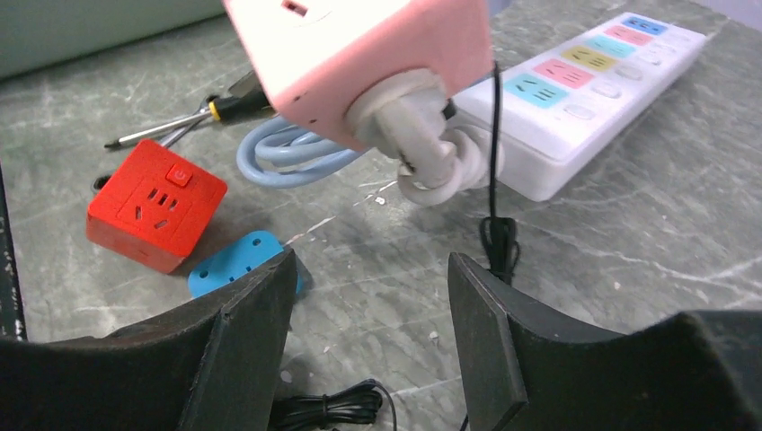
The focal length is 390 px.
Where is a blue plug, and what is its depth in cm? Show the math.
Pixel: (250, 251)
Edge pixels: (188, 288), (275, 237)
Span in pixels = sqrt((275 - 188)^2 + (288 - 237)^2) = 101 px
Physical span: about 6.5 cm
Distance from the camera = focal length * physical span / span in pixels = 390 * 6.5 / 101 = 25.1 cm
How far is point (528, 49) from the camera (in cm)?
40.7
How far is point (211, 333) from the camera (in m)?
0.079
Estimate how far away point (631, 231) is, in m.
0.287
